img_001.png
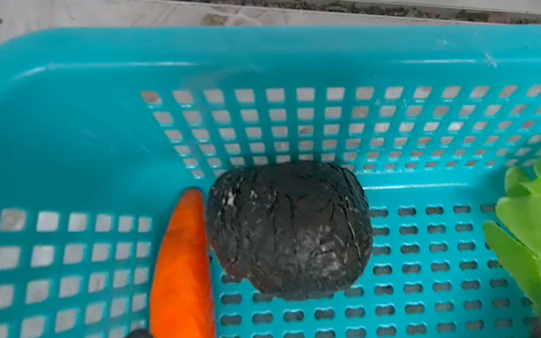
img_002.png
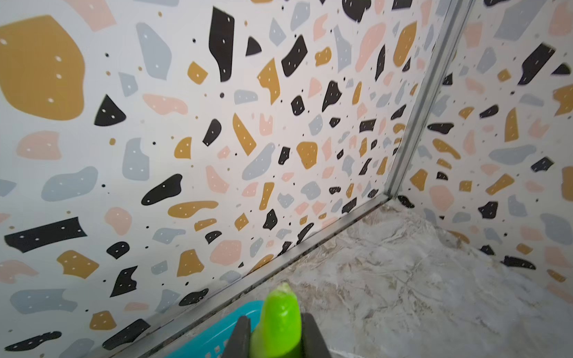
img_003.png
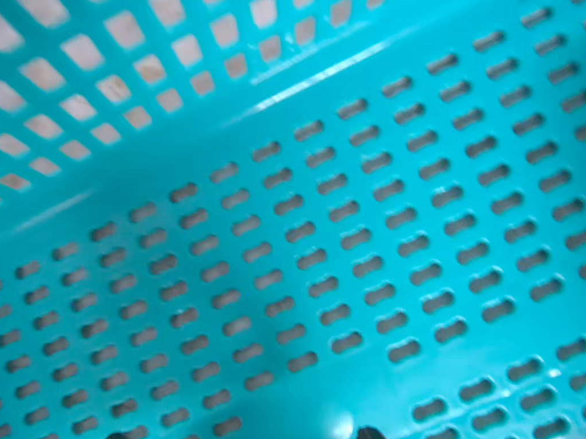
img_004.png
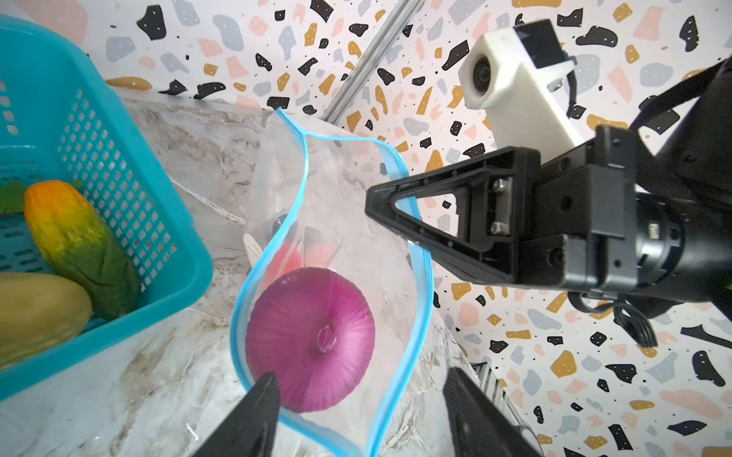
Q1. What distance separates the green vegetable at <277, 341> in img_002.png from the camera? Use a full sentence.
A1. As far as I can tell, the green vegetable at <277, 341> in img_002.png is 6.9 centimeters from the camera.

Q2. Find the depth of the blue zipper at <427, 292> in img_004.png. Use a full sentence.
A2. From the lens, the blue zipper at <427, 292> in img_004.png is about 14.4 centimeters away.

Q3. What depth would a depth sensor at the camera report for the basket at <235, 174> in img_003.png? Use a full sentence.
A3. The camera sees the basket at <235, 174> in img_003.png at a depth of 12.5 centimeters.

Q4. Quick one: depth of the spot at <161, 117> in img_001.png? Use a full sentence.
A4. Seen from the camera, the spot at <161, 117> in img_001.png lies at a depth of 16.3 centimeters.

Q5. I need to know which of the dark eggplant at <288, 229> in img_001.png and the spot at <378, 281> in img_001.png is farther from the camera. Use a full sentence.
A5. As for the dark eggplant at <288, 229> in img_001.png and the spot at <378, 281> in img_001.png, the farther away is the spot at <378, 281> in img_001.png.

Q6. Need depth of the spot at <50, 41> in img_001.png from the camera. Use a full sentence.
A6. The z-distance from the camera to the spot at <50, 41> in img_001.png is 13.8 centimeters.

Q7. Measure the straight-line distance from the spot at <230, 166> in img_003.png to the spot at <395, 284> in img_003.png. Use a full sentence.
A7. The vector from the spot at <230, 166> in img_003.png to the spot at <395, 284> in img_003.png has a length of 6.3 centimeters.

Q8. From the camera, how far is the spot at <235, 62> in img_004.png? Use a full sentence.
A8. Relative to the camera, the spot at <235, 62> in img_004.png sits at a depth of 44.7 centimeters.

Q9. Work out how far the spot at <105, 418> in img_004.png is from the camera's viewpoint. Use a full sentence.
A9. Looking through the camera, the spot at <105, 418> in img_004.png is about 21.3 centimeters away.

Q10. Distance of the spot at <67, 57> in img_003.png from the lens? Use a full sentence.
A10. The spot at <67, 57> in img_003.png appears at a camera distance of 8.7 centimeters.

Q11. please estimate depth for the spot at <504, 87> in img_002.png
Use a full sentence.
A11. The depth of the spot at <504, 87> in img_002.png is 47.5 centimeters.

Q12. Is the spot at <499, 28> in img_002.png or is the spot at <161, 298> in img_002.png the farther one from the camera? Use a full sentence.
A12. Comparing the spot at <161, 298> in img_002.png and the spot at <499, 28> in img_002.png, the more distant object is the spot at <499, 28> in img_002.png.

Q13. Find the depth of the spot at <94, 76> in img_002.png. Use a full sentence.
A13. The z-distance from the camera to the spot at <94, 76> in img_002.png is 18.8 centimeters.

